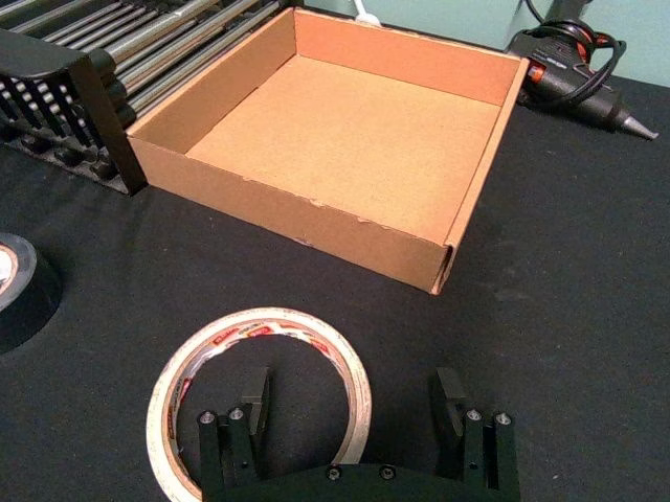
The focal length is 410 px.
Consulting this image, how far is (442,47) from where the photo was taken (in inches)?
12.44

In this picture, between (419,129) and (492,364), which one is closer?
(492,364)

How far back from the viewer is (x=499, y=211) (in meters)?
0.26

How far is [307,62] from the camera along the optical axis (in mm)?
368

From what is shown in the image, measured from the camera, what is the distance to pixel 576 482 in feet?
0.53

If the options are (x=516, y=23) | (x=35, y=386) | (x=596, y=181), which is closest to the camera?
(x=35, y=386)

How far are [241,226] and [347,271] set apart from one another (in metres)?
0.07

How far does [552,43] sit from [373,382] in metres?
0.29

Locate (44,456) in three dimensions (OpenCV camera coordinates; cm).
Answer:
(-12.1, 8.3, 16.9)

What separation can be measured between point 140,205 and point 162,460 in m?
0.16

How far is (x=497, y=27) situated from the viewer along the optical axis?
38.5 centimetres

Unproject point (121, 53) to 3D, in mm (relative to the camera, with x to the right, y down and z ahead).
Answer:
(-120, -113, 226)

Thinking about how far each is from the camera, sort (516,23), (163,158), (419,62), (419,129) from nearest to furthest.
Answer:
(163,158) → (419,129) → (419,62) → (516,23)

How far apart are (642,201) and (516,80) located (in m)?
0.11

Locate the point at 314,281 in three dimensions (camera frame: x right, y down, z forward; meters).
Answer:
(-0.012, 0.013, 0.223)

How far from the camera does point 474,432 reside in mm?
149

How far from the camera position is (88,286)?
0.727ft

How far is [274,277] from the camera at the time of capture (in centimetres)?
22.5

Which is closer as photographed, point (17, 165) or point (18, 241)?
point (18, 241)

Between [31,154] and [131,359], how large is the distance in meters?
0.19

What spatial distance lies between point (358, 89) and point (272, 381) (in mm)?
253

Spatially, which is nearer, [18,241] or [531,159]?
[18,241]

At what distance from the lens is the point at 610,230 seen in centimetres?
24.5
